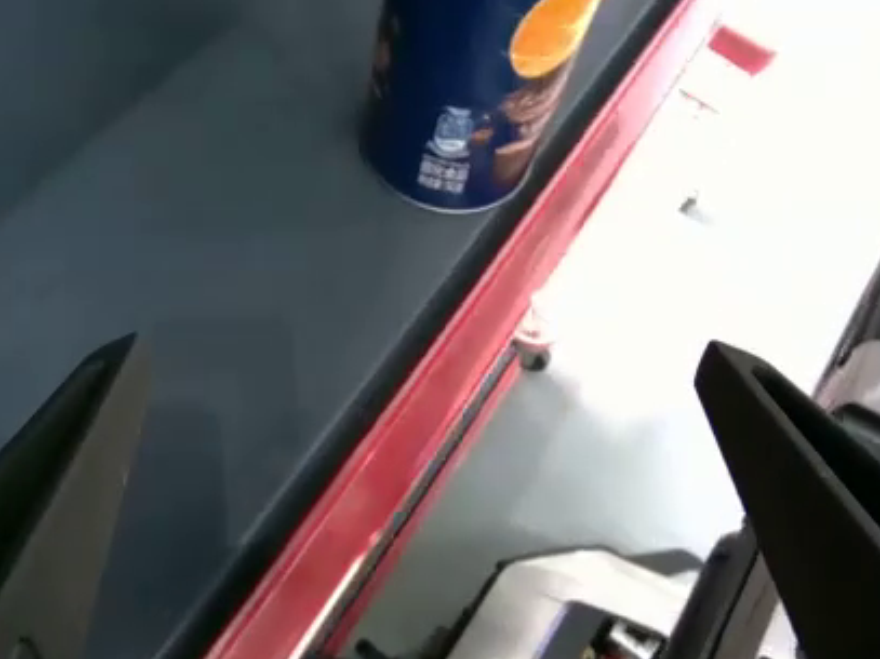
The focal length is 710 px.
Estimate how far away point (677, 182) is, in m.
1.55
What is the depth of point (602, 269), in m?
1.42
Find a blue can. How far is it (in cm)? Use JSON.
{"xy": [474, 48], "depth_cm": 20.0}
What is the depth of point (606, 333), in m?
1.35
